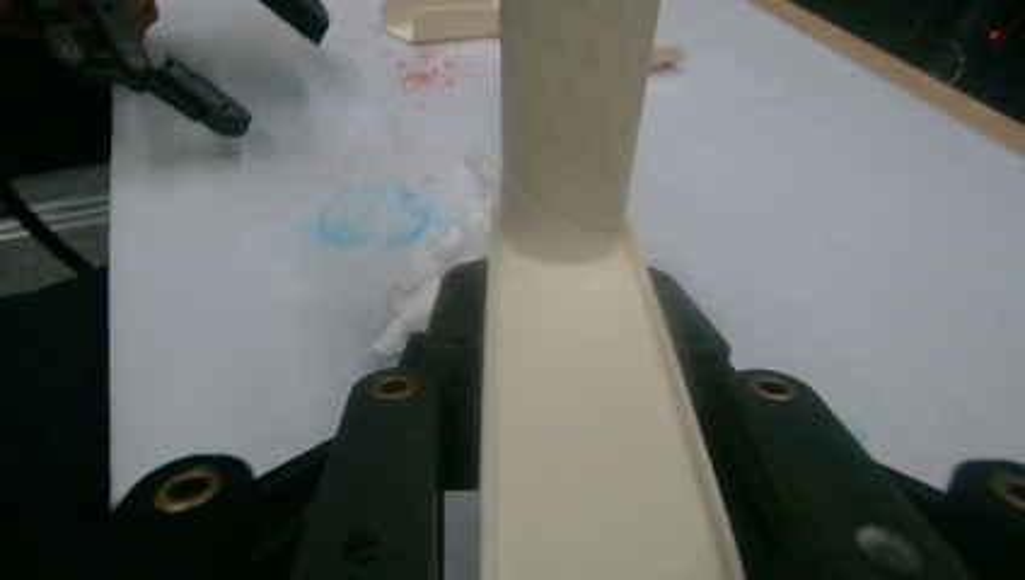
How wide is the pale blue stain located at (375, 216), for grasping purposes, in centimeters?
~4.9 cm
From where this photo was taken, how far away is the pale blue stain located at (375, 216), in centimeters?
~24.0 cm
